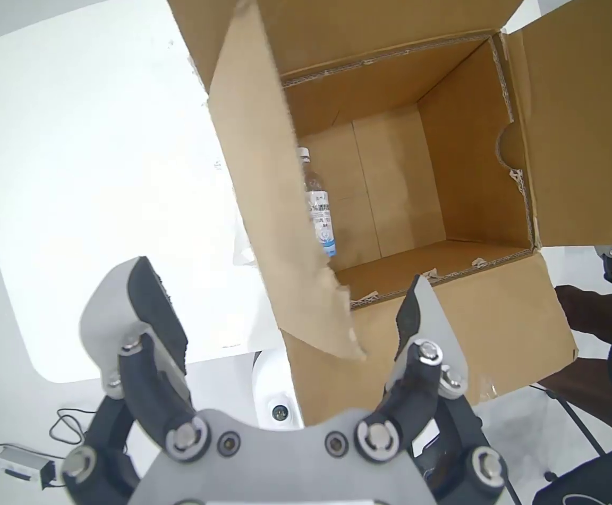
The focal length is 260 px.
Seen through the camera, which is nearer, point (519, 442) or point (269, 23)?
point (269, 23)

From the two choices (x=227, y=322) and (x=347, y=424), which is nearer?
(x=347, y=424)

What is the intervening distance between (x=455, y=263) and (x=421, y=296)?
9.31 inches

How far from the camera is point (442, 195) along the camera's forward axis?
42.0 centimetres

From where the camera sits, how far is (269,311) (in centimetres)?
42.1

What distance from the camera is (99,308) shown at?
80mm

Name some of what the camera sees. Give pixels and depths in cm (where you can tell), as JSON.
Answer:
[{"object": "clear bottle", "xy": [319, 211]}, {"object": "open cardboard box", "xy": [476, 157], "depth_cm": 33.6}, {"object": "white worktop", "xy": [87, 168], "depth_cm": 36.5}]

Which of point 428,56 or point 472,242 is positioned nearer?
point 428,56

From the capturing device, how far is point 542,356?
25.2 centimetres

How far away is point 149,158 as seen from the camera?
377 mm

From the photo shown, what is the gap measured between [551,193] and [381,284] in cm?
19.7

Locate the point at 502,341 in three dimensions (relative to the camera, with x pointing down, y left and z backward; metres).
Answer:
(0.089, -0.198, -0.256)

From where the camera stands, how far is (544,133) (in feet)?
0.84

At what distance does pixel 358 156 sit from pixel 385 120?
0.07 m

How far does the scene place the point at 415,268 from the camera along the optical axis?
332mm

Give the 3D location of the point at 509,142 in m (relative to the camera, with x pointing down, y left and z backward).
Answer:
(-0.122, -0.224, -0.288)

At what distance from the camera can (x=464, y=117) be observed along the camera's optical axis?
1.103ft

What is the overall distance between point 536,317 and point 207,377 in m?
1.09
